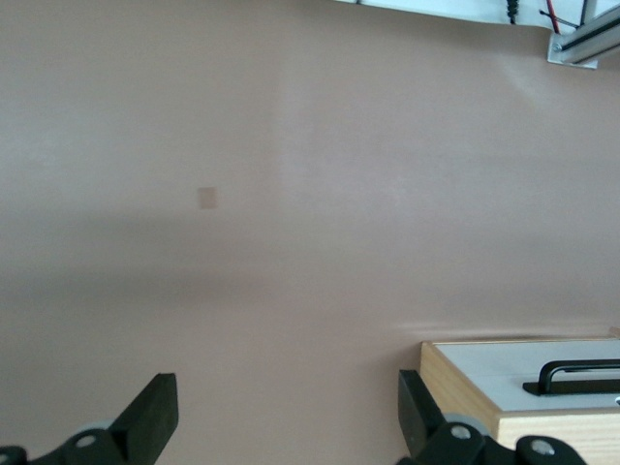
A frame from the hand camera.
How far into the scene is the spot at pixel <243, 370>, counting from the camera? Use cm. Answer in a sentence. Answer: Relative to the camera, the spot at pixel <243, 370> sits at a depth of 56.6 centimetres.
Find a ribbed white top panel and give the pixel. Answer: I can't see the ribbed white top panel here.
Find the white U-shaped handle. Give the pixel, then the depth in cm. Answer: No white U-shaped handle in view, so I can't say.
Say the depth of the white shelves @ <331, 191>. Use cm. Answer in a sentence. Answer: I don't see the white shelves anywhere in the frame.
